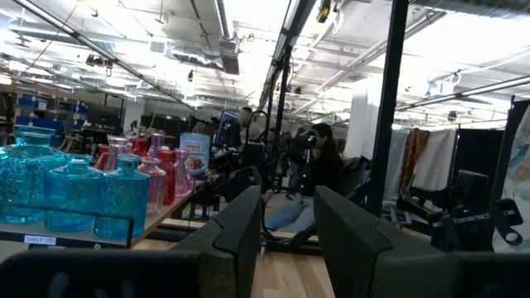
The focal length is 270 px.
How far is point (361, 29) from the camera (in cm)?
289.4
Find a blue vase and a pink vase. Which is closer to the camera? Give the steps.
Blue vase: pixel (126, 183), depth ≈ 34.6 cm
Pink vase: pixel (183, 177), depth ≈ 65.0 cm
Comparison: 34.6 < 65.0
Closer: blue vase
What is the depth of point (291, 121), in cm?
429.6
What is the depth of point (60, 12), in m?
3.407
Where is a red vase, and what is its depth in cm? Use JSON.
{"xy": [166, 156], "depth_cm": 56.5}
